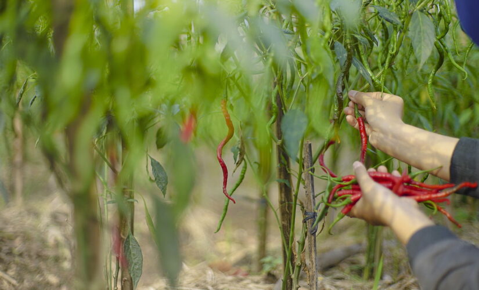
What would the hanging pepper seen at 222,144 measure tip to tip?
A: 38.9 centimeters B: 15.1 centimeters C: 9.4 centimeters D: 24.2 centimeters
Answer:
B: 15.1 centimeters
